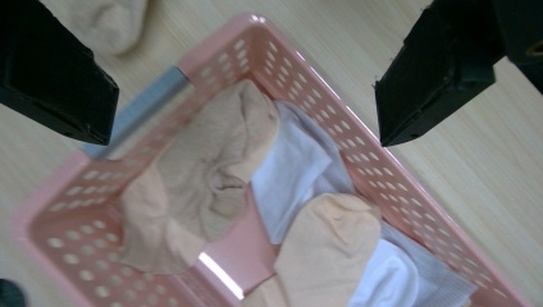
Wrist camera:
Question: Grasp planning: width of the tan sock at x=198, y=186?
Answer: 7.0 centimetres.

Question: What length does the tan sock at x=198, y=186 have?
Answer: 13.2 centimetres.

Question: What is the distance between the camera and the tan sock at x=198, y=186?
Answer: 24.0 centimetres.

